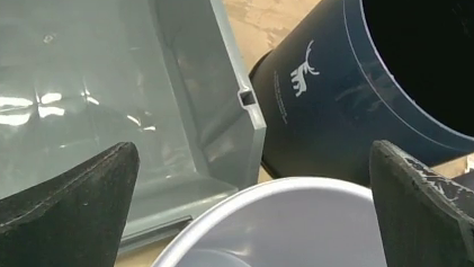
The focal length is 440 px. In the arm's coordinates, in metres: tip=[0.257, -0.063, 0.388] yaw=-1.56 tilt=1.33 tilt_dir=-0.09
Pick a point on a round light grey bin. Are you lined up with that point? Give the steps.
Round light grey bin: pixel (283, 265)
Going straight down, the gripper lands at: (120, 253)
Offset right in the picture: about 0.154 m
Offset up in the picture: about -0.011 m
Picture right, in the arm's axes = (cos(yaw), sin(yaw)) = (cos(-1.56), sin(-1.56)) = (0.011, -1.000)
Picture up, in the arm's axes = (-sin(yaw), cos(yaw)) = (1.000, 0.011)
Move = offset right * picture right + offset up * picture up = 0.154 * (0.011, -1.000) + (-0.011) * (1.000, 0.011) = (-0.009, -0.154) m
New position = tip + move = (0.257, -0.063) + (-0.009, -0.154) = (0.248, -0.217) m
Length of the move = sqrt((-0.009)^2 + (-0.154)^2) = 0.154 m
Lined up (within 0.02 m)? 0.154 >= 0.02, so no
